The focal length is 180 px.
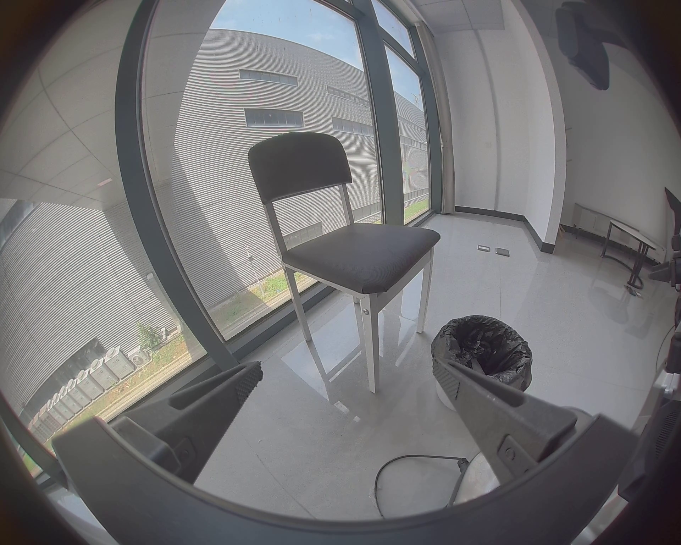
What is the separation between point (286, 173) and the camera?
50.1 cm

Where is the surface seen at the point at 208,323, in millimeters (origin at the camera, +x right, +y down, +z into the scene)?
(-434, 164, 513)

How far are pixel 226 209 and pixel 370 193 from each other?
3.397 feet

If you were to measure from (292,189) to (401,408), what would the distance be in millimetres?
764

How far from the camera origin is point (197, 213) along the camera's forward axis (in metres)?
0.543

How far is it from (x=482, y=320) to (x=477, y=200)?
2.708 m

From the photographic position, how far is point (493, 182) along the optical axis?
6.465 ft

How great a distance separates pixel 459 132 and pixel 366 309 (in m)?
3.055

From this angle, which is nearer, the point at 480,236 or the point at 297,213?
the point at 297,213

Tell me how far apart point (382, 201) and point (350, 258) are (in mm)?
1202

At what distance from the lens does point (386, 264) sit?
0.378 metres

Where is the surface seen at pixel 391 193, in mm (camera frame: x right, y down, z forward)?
(404, -635, 1356)

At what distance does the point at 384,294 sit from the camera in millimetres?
383

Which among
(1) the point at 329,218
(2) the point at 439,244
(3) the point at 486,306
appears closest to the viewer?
(3) the point at 486,306

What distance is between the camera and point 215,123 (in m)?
0.490

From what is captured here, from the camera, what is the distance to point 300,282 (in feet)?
3.346

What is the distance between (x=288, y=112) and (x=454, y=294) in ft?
4.213

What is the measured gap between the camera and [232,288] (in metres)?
0.715

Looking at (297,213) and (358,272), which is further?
(297,213)

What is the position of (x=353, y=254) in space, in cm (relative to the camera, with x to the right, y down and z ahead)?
(3.1, -4.6, 44.8)

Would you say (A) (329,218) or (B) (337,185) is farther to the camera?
(A) (329,218)

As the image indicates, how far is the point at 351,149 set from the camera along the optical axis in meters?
1.079

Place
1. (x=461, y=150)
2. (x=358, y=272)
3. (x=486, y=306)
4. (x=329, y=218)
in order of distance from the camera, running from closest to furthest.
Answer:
(x=358, y=272) < (x=486, y=306) < (x=329, y=218) < (x=461, y=150)
